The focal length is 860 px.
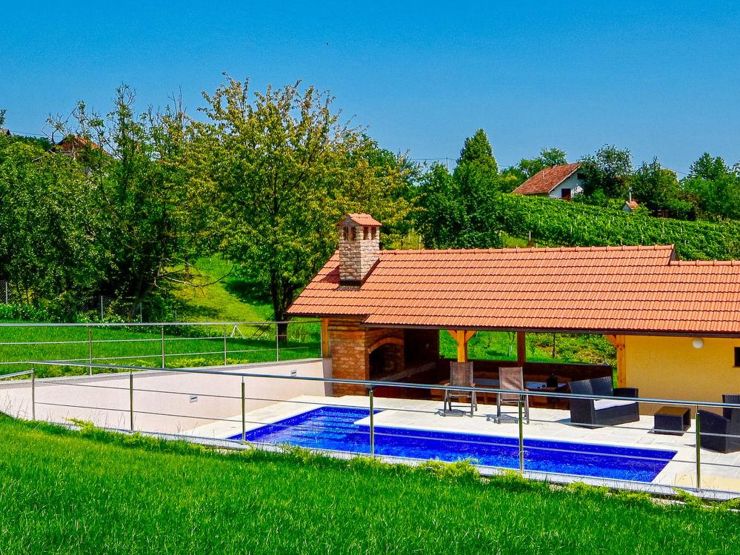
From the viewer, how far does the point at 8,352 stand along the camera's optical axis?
20.9m

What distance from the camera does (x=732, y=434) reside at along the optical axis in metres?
13.8

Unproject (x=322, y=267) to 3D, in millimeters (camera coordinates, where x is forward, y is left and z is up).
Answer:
(25261, 1369, 334)

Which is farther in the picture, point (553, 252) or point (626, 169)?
point (626, 169)

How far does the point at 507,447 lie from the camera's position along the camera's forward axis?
14.8 meters

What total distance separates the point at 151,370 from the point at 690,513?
982cm

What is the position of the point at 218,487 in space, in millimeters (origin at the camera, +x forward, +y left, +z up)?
(9807, 1650, -2273)

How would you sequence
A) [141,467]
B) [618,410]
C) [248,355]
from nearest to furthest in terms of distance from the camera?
[141,467]
[618,410]
[248,355]

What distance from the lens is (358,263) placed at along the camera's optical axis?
20.9m

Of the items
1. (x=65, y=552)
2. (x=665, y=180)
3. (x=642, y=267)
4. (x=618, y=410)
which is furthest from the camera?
(x=665, y=180)

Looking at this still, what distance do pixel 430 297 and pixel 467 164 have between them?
901 inches

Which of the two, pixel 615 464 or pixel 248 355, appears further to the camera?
pixel 248 355

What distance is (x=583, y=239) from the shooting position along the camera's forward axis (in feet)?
131

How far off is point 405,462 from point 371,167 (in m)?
19.1

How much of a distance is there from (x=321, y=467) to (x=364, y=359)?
8254 millimetres

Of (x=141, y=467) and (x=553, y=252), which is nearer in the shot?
(x=141, y=467)

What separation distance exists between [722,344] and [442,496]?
9.16 metres

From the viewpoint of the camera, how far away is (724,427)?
14.4 metres

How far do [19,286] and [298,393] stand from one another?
46.4ft

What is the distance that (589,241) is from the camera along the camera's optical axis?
131 ft

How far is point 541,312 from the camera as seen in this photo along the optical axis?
18.3 meters

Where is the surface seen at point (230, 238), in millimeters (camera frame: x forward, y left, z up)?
(27975, 4498, 1329)

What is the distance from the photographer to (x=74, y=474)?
9.83 metres
